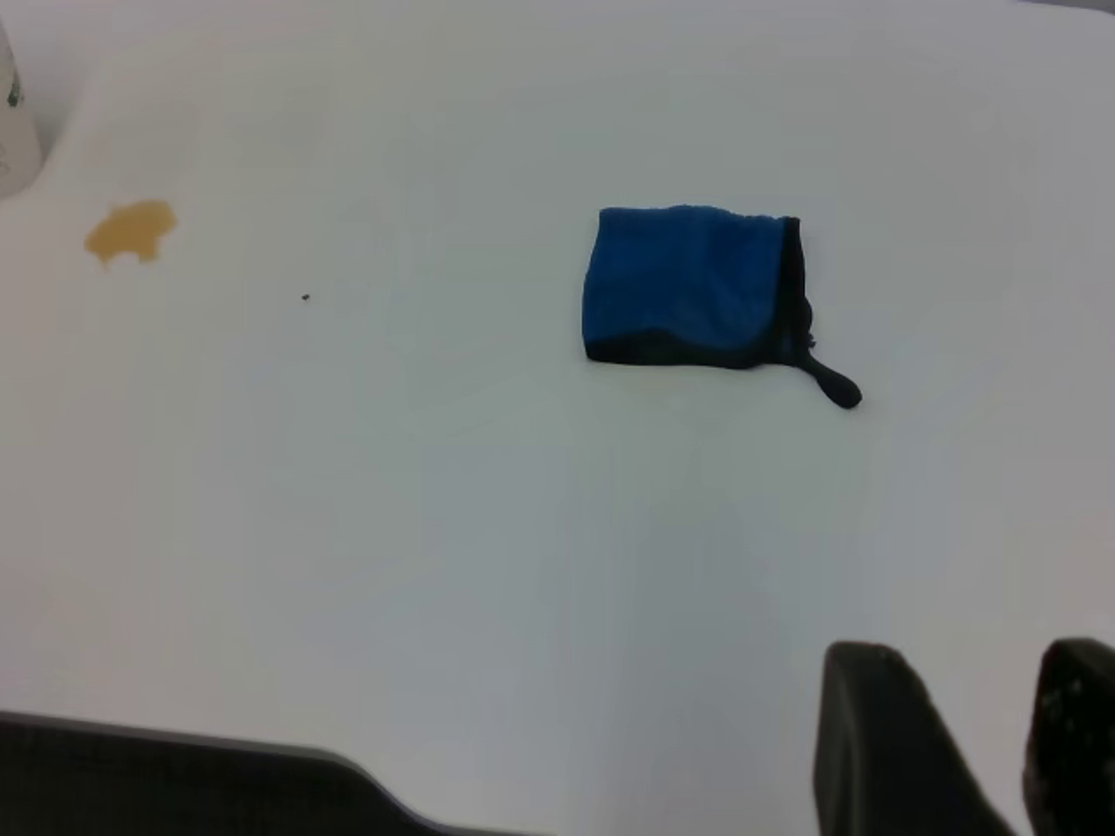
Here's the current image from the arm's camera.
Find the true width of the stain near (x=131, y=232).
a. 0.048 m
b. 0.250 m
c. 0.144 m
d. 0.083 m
a.
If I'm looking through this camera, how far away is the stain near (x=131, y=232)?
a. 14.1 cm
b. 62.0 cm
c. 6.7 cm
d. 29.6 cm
b.
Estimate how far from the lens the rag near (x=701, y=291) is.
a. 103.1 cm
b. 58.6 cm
b.
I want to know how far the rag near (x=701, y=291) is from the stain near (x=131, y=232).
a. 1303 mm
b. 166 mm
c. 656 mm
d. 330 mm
d.
